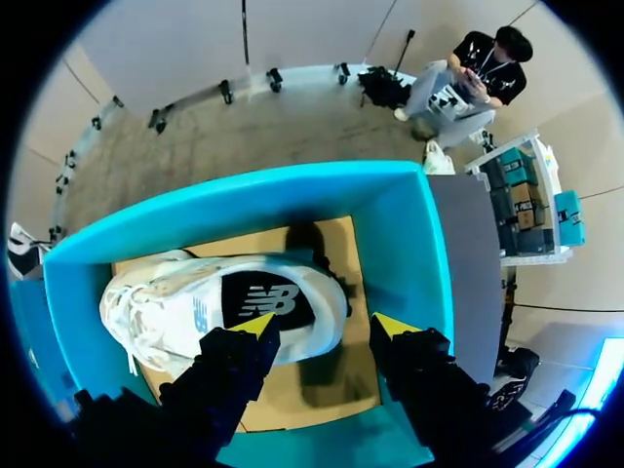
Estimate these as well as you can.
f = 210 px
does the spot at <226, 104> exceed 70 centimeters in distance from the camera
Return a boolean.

true

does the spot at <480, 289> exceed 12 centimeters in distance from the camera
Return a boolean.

true

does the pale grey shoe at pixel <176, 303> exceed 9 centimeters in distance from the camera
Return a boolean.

true

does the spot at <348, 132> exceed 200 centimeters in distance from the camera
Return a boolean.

false

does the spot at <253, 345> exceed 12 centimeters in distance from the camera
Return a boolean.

false

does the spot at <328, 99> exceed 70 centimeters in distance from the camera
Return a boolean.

true

